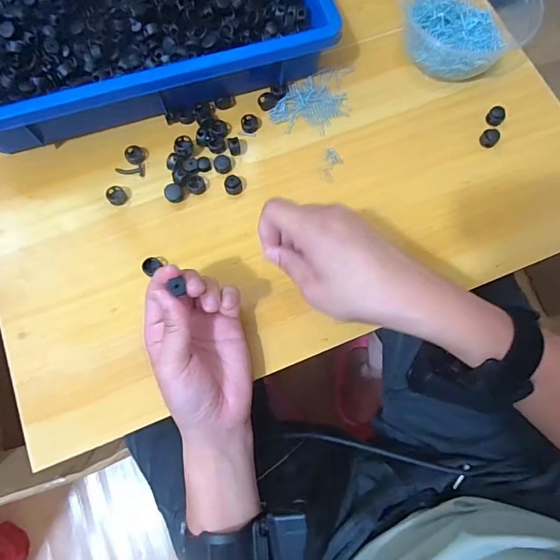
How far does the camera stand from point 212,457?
0.308 m

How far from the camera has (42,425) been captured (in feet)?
1.090

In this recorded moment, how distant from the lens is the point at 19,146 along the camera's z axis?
1.309ft

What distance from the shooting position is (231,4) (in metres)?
0.430

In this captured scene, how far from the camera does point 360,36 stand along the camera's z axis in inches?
18.20

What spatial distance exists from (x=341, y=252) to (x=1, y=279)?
0.308m

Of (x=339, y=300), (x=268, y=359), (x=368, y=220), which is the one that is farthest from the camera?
(x=368, y=220)

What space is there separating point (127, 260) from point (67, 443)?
0.162 m

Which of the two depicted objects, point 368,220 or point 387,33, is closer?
point 368,220

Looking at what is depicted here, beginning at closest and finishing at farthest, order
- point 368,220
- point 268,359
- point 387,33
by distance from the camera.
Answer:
1. point 268,359
2. point 368,220
3. point 387,33

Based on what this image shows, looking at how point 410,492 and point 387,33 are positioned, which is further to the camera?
point 387,33

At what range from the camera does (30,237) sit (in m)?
0.379

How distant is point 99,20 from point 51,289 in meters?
0.271

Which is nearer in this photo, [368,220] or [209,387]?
[209,387]

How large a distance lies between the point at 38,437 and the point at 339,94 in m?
0.430

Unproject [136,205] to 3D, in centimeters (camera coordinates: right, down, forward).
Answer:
(-14.1, -7.3, 40.1)

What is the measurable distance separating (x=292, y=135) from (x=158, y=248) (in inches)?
7.03

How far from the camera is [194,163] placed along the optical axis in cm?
40.2

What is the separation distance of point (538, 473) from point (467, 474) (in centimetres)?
6.4

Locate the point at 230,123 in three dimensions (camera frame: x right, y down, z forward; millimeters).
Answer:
(-51, -161, 423)

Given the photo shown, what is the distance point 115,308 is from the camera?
0.369m

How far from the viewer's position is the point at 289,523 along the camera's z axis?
30.7 cm

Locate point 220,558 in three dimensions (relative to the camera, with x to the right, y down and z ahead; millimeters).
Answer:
(-44, 203, 298)
